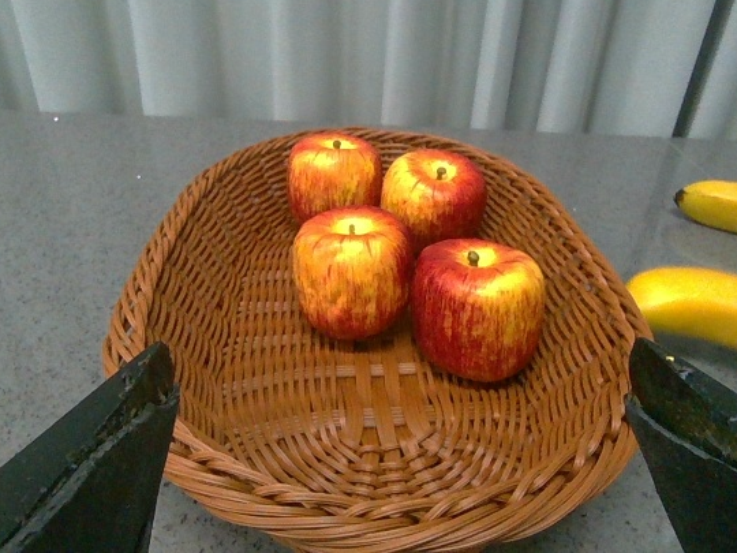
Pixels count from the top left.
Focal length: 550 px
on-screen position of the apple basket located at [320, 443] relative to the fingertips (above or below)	Below
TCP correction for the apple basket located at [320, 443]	Left: 1.8 cm, then down: 13.3 cm
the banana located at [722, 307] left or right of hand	Right
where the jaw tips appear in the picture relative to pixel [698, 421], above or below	Above
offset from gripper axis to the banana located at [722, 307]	Right: 19.5 cm, then down: 10.9 cm
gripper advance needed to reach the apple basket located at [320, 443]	8.6 cm
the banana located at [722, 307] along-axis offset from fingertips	15.2 cm
